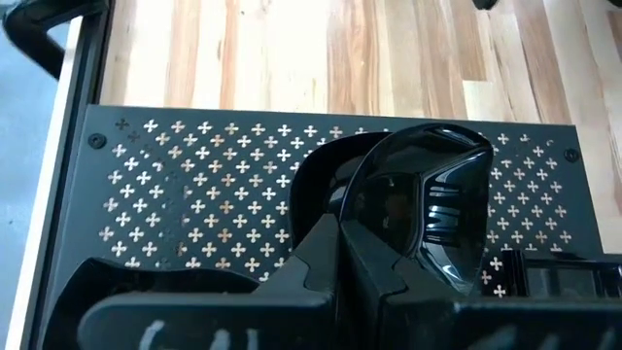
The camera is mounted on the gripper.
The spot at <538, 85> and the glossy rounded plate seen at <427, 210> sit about 0.376 meters from each other.
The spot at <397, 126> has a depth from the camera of 0.205 meters.
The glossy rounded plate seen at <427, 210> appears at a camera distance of 0.124 meters.
